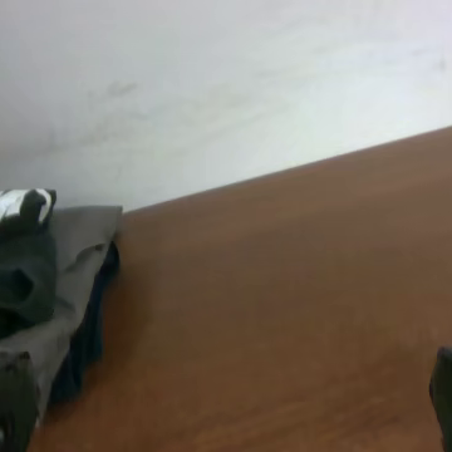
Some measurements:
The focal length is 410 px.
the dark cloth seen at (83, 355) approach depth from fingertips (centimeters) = 19
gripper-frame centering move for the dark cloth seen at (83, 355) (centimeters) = left by 13, down by 18
